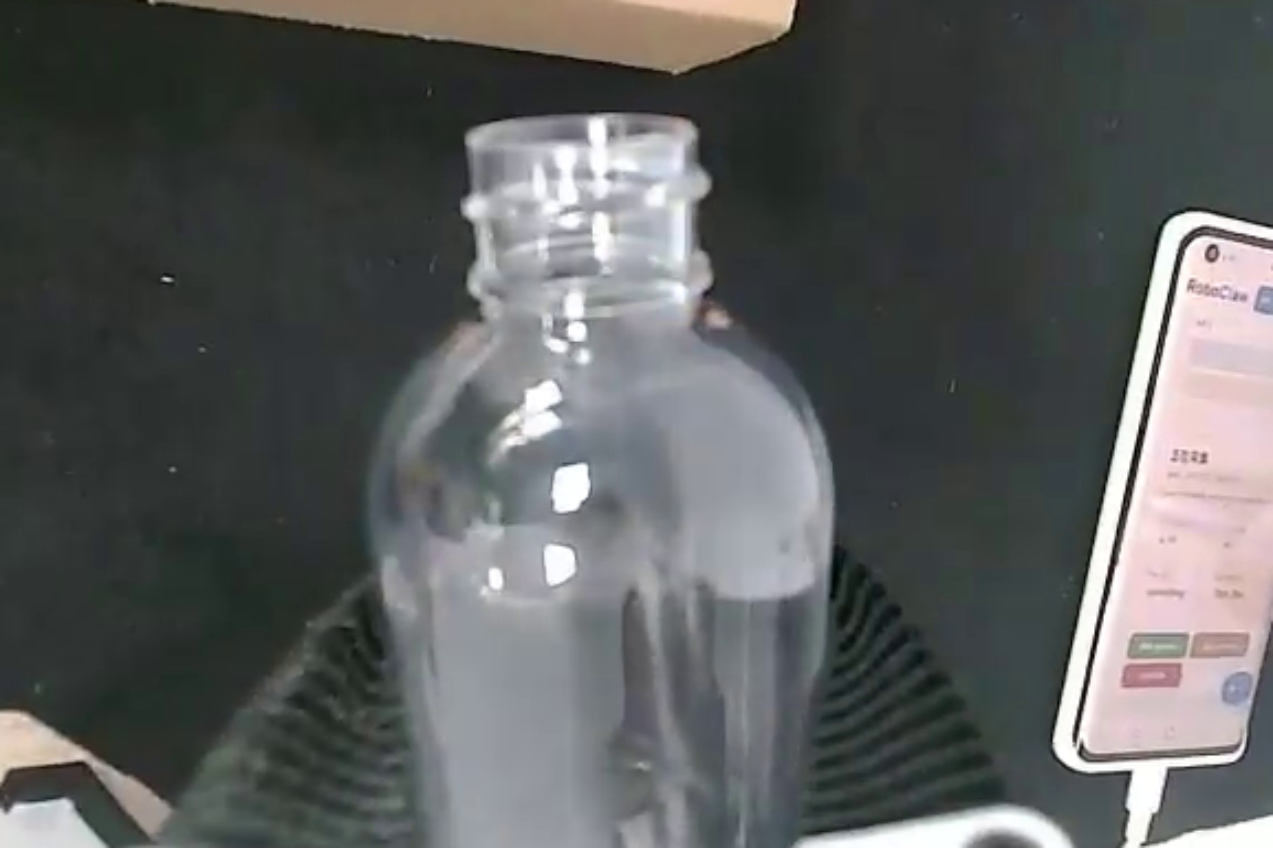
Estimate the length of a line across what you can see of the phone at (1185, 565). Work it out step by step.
Actual size ≈ 16.0 cm
Endpoints: (1138, 767), (1265, 227)
Apparent size = √((1265 - 1138)² + (767 - 227)²) = 555 px
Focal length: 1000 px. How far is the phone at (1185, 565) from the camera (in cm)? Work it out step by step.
Distance from the camera = focal length × actual size / apparent size = 1000 × 16.0 / 555 = 28.8 cm
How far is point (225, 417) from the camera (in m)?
0.200
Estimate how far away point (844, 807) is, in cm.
8.9
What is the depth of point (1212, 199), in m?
0.270
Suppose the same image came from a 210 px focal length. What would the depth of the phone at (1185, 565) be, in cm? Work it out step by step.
Distance from the camera = focal length × actual size / apparent size = 210 × 16.0 / 555 = 6.1 cm
